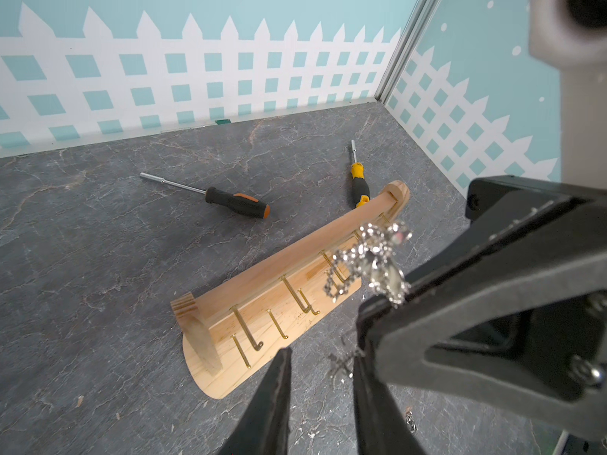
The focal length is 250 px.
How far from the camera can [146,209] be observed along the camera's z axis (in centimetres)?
38.7

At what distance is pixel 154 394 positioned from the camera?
286 mm

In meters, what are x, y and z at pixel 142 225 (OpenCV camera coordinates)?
(-0.224, -0.004, 0.374)

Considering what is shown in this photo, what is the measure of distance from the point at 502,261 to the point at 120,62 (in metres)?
0.52

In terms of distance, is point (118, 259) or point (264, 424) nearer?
point (264, 424)

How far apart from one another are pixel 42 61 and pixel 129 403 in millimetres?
413

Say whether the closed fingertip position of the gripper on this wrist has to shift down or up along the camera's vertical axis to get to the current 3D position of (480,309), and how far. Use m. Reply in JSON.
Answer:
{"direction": "up", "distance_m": 0.028}

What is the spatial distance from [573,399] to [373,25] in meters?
0.70

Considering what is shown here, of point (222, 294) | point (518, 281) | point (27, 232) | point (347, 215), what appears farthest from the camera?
point (27, 232)

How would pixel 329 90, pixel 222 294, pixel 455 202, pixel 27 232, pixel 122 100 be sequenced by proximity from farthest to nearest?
pixel 329 90, pixel 455 202, pixel 122 100, pixel 27 232, pixel 222 294

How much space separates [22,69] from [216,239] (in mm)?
314

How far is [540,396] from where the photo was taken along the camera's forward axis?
6.7cm

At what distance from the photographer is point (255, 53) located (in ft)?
1.60

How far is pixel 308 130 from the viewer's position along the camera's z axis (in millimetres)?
570

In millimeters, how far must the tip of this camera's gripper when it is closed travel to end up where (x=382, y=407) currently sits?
33

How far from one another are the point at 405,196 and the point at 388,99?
0.63 meters

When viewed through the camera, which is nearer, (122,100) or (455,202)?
(122,100)

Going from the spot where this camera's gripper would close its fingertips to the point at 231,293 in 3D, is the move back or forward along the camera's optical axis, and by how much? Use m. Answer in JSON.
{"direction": "forward", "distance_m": 0.077}

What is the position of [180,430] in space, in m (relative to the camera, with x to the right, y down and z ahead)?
(-0.124, 0.194, 0.276)

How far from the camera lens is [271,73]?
21.01 inches

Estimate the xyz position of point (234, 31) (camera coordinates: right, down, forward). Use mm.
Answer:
(-117, -317, 439)

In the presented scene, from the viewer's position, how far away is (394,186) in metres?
0.25

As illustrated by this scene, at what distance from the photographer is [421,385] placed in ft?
0.23

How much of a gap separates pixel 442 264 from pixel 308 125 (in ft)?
1.82

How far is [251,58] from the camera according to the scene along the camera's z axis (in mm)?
491

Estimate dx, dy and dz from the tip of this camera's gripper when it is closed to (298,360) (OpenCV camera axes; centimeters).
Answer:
(-1.2, 11.1, 23.6)

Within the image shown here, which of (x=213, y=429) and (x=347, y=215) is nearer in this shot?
(x=347, y=215)
